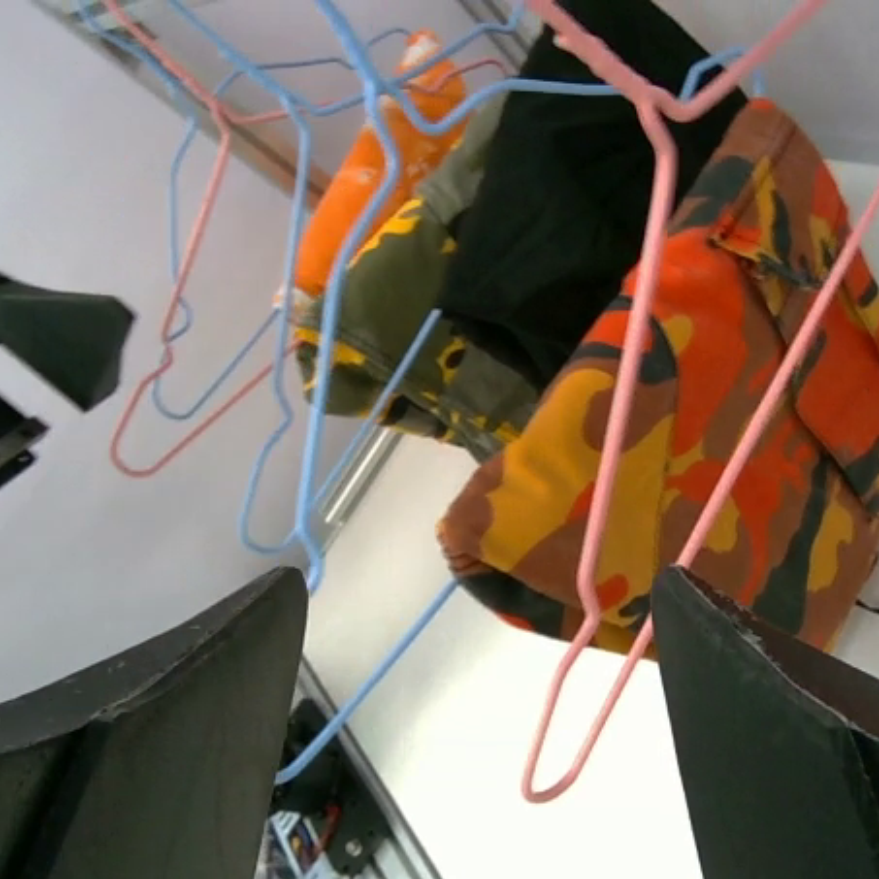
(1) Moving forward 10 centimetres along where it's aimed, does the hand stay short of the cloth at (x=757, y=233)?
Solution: yes
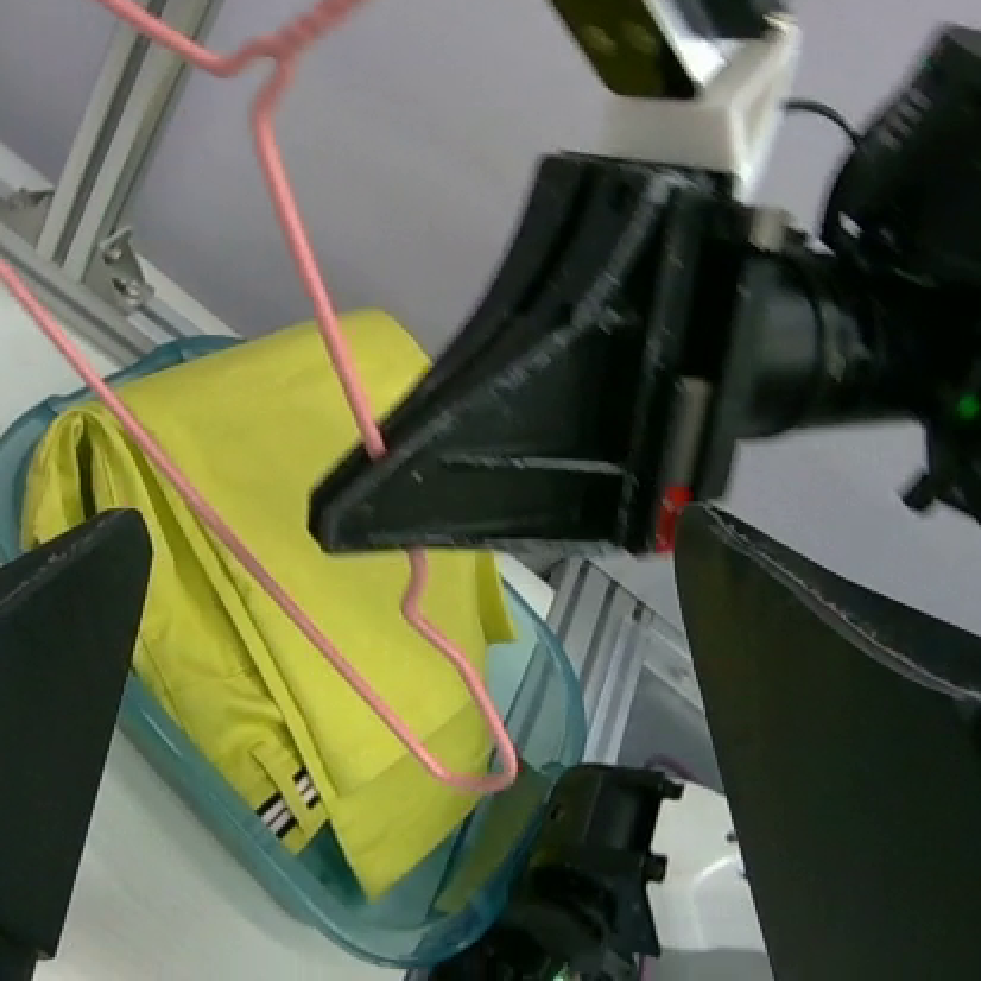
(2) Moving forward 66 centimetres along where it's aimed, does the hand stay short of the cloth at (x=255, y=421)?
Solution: no
